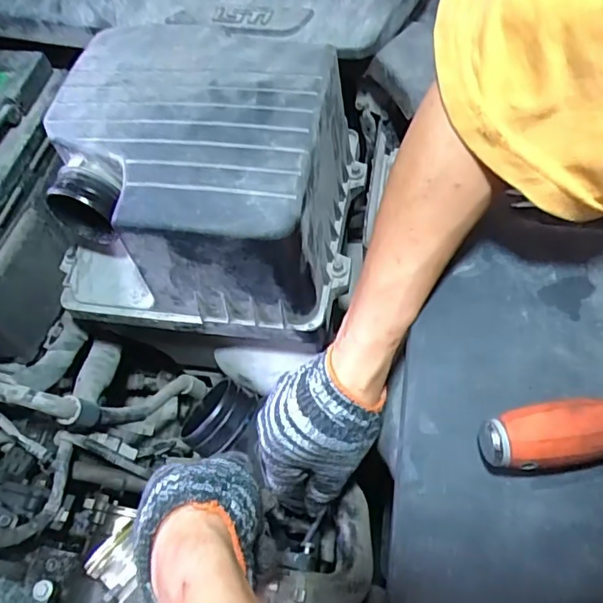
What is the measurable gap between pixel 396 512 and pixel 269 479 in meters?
0.124

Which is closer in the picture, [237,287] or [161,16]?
[237,287]

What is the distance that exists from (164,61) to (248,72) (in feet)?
0.258

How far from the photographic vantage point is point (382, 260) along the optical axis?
0.349m

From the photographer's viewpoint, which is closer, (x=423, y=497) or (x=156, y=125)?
(x=423, y=497)

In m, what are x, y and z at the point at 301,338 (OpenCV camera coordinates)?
(0.000, 0.032, 0.466)

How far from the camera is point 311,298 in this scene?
0.450 meters

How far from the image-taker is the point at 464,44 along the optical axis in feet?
0.972

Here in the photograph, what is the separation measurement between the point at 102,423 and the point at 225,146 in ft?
0.863

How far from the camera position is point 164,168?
1.313 ft

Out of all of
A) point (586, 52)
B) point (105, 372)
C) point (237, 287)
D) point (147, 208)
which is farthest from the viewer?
point (105, 372)

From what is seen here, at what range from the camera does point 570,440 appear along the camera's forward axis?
0.280 meters

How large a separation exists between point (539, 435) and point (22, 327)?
468 mm

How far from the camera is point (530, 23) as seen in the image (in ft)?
0.860

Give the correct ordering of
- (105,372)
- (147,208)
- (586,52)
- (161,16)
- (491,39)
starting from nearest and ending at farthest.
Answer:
(586,52) < (491,39) < (147,208) < (161,16) < (105,372)

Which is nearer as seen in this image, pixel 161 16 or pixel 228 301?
pixel 228 301

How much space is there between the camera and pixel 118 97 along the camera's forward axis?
440 millimetres

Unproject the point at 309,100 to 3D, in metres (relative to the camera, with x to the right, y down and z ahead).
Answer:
(0.006, -0.156, 0.419)

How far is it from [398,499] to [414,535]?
0.072ft

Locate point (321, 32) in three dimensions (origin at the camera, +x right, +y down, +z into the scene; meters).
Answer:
(0.019, -0.246, 0.493)

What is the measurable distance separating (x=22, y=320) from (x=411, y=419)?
0.395 meters

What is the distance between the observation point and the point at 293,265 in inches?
16.11

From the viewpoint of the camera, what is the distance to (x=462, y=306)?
0.369m
